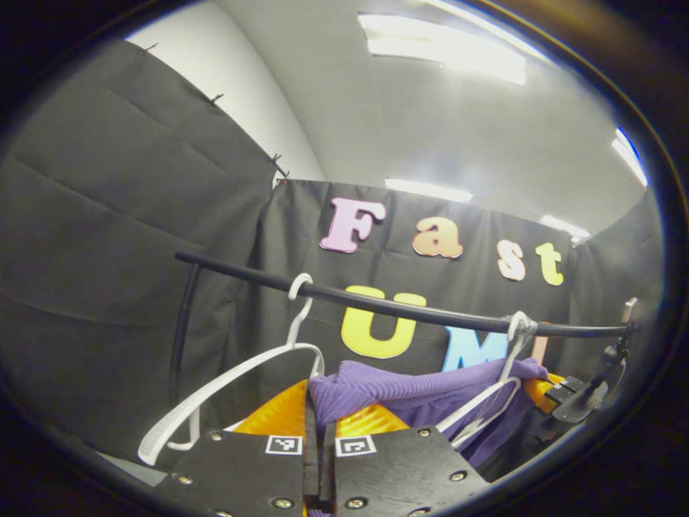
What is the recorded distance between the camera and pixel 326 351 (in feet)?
2.728

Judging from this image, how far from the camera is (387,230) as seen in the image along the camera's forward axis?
1056mm

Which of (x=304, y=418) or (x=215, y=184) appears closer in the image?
(x=304, y=418)

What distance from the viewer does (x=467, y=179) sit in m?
2.230

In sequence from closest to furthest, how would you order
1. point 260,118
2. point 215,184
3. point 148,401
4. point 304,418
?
point 304,418 < point 148,401 < point 215,184 < point 260,118

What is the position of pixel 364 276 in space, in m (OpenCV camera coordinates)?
(0.088, 0.087, 0.960)

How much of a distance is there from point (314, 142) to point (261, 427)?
2.412m

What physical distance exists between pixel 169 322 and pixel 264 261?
1.694 feet

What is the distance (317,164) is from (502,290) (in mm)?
2065

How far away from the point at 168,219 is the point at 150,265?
0.672ft

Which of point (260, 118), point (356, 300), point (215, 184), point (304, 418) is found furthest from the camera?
point (260, 118)

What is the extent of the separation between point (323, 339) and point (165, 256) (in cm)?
70.5

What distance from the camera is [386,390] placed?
116 mm

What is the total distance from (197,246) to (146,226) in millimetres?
247

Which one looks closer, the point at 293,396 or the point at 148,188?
the point at 293,396

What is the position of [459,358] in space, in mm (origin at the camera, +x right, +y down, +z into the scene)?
(467, 434, 737)

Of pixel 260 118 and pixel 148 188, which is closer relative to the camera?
pixel 148 188

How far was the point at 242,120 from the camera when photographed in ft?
3.252

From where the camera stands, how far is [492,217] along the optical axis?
1.008 metres

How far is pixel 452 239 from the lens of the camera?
0.995m

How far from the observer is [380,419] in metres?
0.086

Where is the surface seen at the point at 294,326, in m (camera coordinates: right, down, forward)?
(-0.056, 0.090, 0.251)

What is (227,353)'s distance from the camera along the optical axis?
82.3 cm
